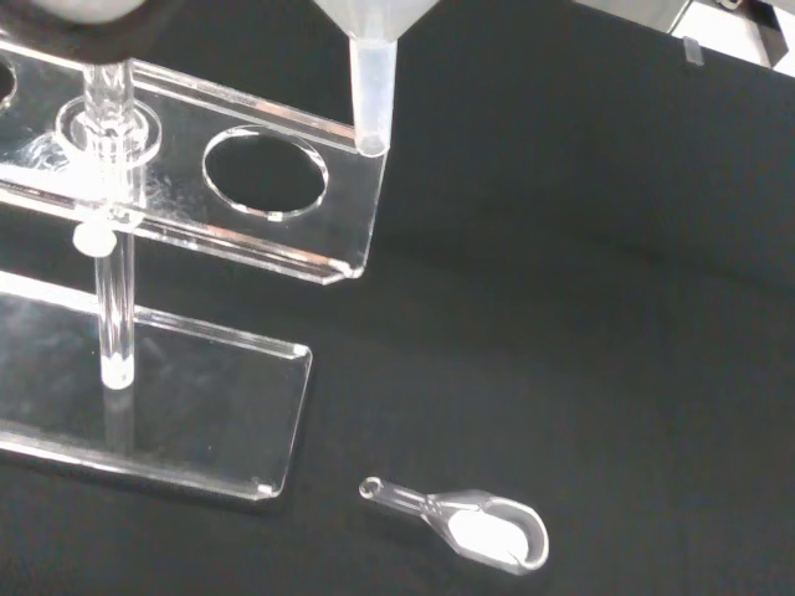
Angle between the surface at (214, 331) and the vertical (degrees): 90
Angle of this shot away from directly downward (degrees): 40
